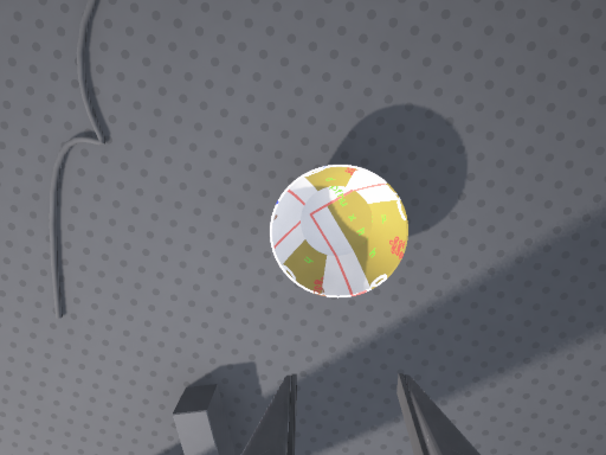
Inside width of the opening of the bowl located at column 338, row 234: 9 cm
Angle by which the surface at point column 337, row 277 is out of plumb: 28°
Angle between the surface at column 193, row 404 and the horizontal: 90°
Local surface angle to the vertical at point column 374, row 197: 30°
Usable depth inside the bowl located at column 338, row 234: 3 cm
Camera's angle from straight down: 15°
